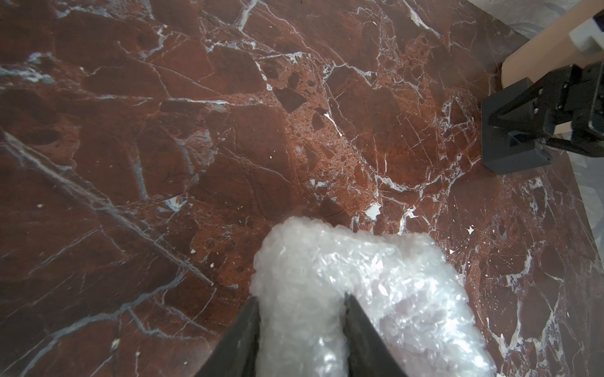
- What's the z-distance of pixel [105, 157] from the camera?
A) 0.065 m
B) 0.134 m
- B
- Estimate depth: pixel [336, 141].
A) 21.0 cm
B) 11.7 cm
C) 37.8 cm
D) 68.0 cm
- A
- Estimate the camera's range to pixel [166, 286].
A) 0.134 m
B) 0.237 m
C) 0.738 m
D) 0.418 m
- A
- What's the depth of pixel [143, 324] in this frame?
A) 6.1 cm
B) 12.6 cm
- B
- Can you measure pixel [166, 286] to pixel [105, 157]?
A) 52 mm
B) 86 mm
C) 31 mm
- B
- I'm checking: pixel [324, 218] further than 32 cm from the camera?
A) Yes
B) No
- B
